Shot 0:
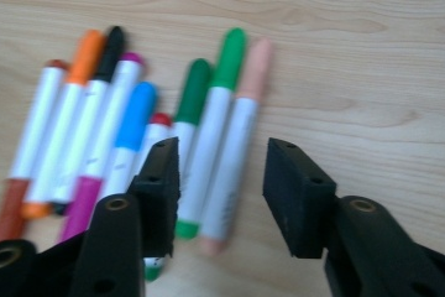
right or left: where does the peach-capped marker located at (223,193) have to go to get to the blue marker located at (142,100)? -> left
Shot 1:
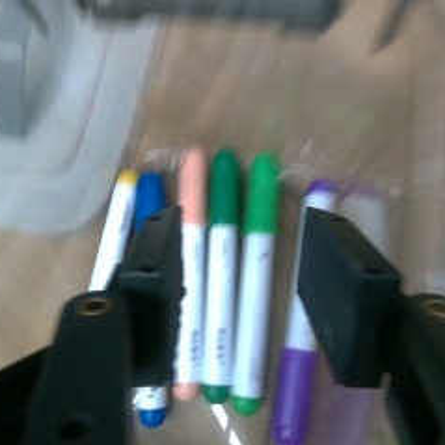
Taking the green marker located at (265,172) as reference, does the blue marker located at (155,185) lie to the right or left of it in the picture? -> left
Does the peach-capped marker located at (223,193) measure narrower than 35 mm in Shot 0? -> yes
